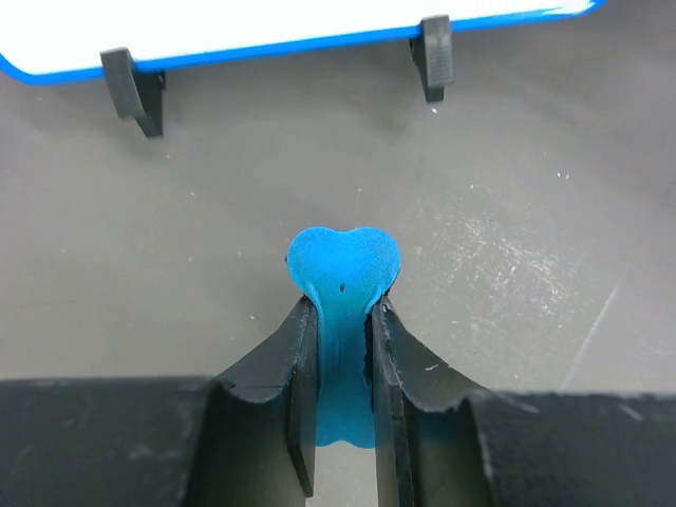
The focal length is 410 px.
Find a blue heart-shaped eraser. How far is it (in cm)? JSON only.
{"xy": [343, 269], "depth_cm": 13.2}
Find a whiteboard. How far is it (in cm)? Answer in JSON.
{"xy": [53, 39], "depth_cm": 19.4}
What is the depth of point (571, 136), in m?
0.25
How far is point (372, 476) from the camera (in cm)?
22.2
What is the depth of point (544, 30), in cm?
25.6
